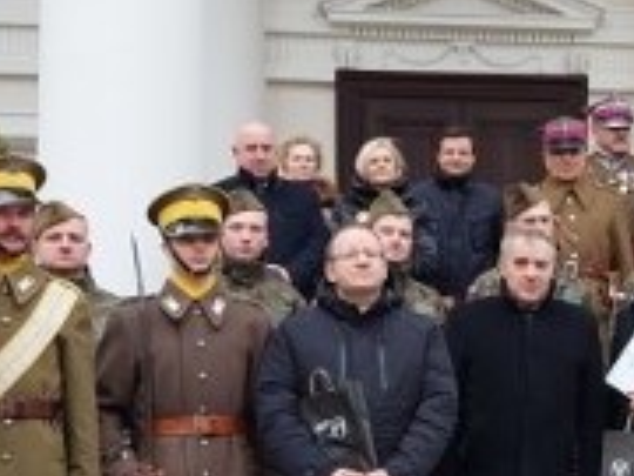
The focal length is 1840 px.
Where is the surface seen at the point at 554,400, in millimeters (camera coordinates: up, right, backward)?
(-587, 860, -6614)

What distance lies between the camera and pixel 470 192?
887 cm

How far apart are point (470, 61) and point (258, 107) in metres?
1.58

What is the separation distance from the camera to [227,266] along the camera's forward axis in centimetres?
727

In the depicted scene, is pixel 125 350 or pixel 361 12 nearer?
pixel 125 350

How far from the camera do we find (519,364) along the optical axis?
6618mm

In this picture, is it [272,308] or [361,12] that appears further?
[361,12]

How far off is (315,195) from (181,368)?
9.45 feet

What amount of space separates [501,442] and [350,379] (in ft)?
2.29

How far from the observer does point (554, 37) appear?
44.6ft

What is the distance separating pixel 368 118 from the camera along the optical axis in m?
13.6

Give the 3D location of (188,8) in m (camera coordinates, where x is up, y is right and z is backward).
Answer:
(1.15, -0.63, -9.47)

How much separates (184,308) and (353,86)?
7449 millimetres

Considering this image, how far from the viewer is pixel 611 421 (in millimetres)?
6730

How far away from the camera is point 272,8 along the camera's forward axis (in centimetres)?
1363

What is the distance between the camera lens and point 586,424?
669cm

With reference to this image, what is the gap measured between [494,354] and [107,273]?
3.15 m

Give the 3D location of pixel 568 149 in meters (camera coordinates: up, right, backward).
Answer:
(0.41, 1.16, -8.46)

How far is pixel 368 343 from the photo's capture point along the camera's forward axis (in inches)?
251

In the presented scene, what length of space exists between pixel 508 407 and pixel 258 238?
1166 millimetres

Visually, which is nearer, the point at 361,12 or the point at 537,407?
the point at 537,407
